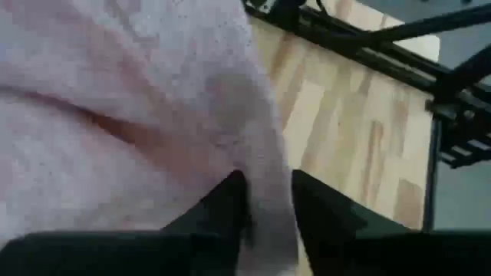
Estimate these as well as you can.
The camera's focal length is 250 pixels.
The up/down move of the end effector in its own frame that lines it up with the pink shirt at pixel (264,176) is 1.0 cm up.
